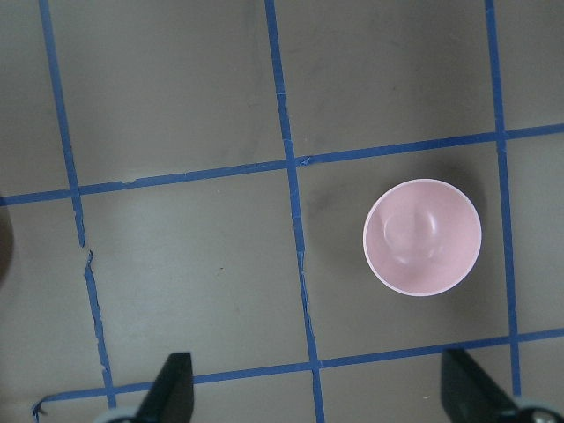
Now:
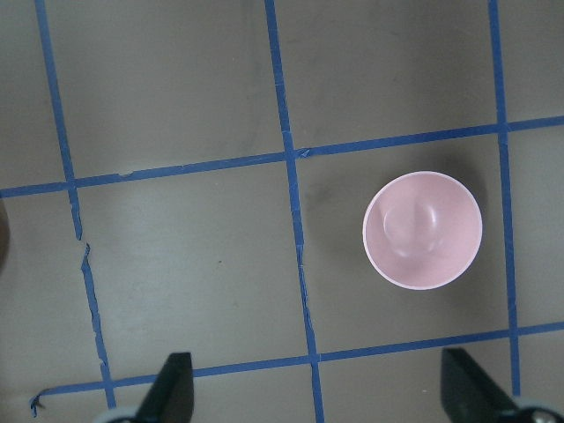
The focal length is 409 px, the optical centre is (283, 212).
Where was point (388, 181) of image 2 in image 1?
[388, 188]
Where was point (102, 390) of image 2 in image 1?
[104, 397]
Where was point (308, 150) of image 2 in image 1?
[309, 158]
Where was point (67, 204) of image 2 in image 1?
[71, 212]
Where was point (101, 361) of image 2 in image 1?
[103, 368]
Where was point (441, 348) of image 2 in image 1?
[441, 353]
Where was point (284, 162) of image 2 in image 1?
[285, 170]
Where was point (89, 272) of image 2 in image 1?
[92, 279]
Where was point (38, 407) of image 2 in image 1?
[40, 414]
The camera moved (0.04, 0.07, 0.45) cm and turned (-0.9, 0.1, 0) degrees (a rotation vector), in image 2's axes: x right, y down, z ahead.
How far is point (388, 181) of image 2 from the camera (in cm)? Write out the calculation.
In image 1: (388, 188)
Lens distortion: small
Corrected for the turn = (388, 188) rotated by (0.9, -0.1, 0) degrees = (387, 182)
Disparity in x = 387 - 388 = -1 px, too small to triangulate
Estimated depth ≈ 45.5 cm
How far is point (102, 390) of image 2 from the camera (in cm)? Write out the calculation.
In image 1: (104, 397)
Lens distortion: small
Corrected for the turn = (104, 397) rotated by (0.9, -0.1, 0) degrees = (104, 389)
Disparity in x = 104 - 102 = 2 px, too small to triangulate
Estimated depth ≈ 47.9 cm
